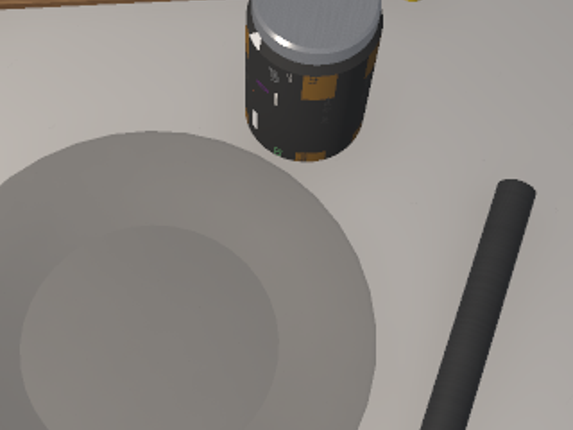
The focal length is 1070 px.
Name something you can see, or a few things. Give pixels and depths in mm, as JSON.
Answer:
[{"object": "jar", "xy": [310, 51], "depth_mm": 584}, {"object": "plate", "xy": [145, 350], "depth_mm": 637}]

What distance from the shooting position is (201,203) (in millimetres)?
673

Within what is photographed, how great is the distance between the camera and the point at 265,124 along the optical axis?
2.189 ft

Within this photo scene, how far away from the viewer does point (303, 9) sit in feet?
1.95

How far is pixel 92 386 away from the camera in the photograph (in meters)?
0.63

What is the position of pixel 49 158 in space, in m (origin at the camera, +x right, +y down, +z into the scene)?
(-0.147, -0.035, 0.666)

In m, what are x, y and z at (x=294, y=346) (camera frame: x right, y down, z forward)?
(0.005, 0.079, 0.639)

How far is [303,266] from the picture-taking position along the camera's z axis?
2.147 feet

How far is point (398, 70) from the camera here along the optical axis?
0.73m

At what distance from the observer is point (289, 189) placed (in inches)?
26.22

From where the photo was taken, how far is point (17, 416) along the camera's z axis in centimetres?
61.4
